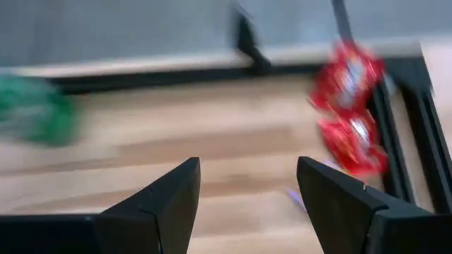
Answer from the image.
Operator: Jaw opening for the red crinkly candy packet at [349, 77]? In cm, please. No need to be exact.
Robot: 7
